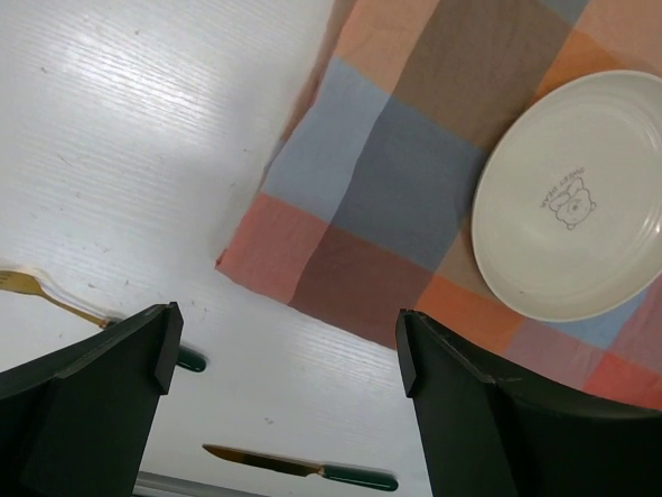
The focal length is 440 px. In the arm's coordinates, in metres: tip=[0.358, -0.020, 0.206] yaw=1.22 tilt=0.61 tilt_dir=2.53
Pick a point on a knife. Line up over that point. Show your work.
Knife: pixel (360, 477)
Going straight down, the gripper lands at: (251, 219)
Error right in the image ≈ 0.099 m
Error up in the image ≈ -0.260 m
Image right, in the arm's axes = (cos(yaw), sin(yaw)) = (cos(1.22), sin(1.22)) = (0.344, 0.939)
Image up, in the arm's axes = (-sin(yaw), cos(yaw)) = (-0.939, 0.344)
Move = error right * image right + error up * image up = 0.099 * (0.344, 0.939) + (-0.260) * (-0.939, 0.344) = (0.278, 0.004) m
Target = tip + move = (0.358, -0.020) + (0.278, 0.004) = (0.636, -0.016) m
Length of the move = sqrt(0.278^2 + 0.004^2) = 0.278 m
Lined up to begin with (within 0.02 m)? 0.278 >= 0.02, so no
